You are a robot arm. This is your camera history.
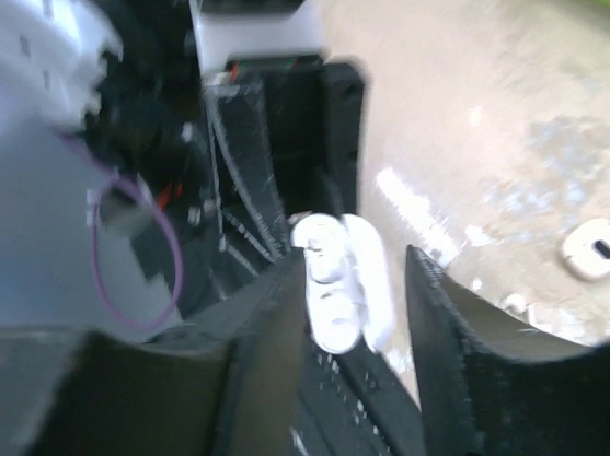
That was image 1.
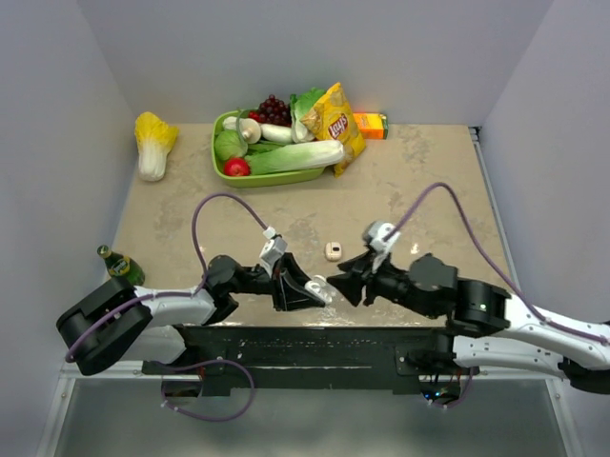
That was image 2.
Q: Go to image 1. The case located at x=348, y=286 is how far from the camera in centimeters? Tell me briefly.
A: 20.2 cm from the camera.
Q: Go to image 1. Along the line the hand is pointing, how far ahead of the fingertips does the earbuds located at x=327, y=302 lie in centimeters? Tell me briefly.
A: 1.1 cm ahead.
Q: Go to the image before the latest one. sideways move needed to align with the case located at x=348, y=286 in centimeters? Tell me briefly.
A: About 0.3 cm left, I think.
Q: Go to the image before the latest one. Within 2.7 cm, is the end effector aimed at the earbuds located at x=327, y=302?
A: no
